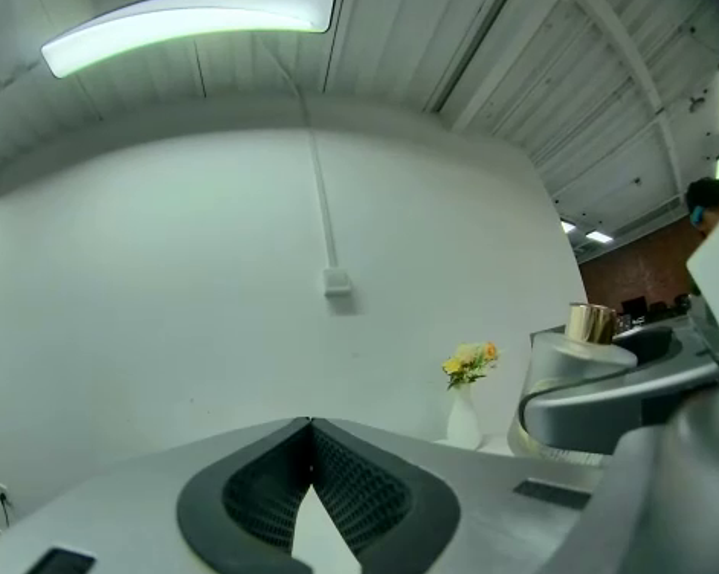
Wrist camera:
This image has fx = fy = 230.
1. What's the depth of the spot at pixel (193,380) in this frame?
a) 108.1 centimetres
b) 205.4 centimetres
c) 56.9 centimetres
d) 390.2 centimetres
c
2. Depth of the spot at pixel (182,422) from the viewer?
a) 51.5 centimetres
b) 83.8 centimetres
a
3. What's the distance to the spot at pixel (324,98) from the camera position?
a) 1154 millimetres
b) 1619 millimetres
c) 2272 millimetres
a
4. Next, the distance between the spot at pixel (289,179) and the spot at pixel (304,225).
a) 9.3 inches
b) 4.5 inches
a
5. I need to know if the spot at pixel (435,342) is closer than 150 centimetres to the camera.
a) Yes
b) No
a
